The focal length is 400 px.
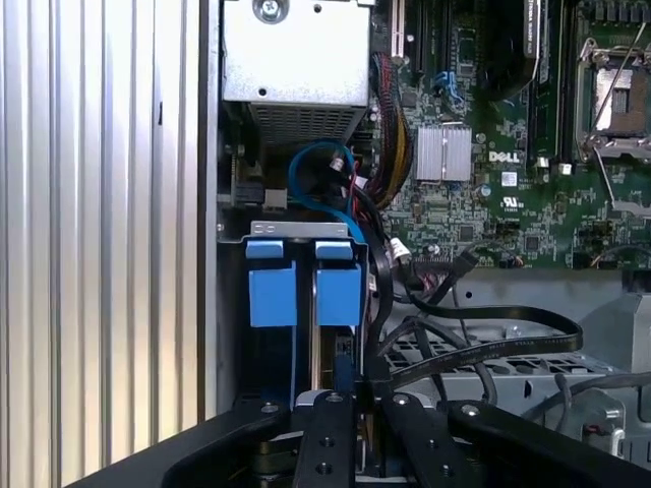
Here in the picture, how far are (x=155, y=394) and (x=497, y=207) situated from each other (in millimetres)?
324

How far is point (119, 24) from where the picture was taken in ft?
1.051

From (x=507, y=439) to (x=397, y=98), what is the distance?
0.662ft

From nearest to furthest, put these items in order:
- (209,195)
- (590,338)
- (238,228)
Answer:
(209,195) → (238,228) → (590,338)

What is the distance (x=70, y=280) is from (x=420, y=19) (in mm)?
347

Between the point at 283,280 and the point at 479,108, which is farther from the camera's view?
the point at 479,108

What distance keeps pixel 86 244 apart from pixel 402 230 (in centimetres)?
25.5

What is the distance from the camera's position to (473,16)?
31.8cm

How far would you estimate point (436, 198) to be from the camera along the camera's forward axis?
0.324m

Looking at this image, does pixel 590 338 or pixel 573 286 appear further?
pixel 573 286

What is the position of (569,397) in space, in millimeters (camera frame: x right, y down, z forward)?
(126, 77, 206)

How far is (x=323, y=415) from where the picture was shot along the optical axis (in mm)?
105

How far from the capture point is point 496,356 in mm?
186

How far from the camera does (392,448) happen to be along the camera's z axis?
101 mm

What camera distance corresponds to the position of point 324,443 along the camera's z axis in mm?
91

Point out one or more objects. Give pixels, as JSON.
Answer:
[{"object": "flat black disk wire", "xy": [487, 352]}]

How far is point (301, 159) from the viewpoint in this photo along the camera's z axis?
24.4cm

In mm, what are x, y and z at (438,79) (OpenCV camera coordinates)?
(87, -130, 309)
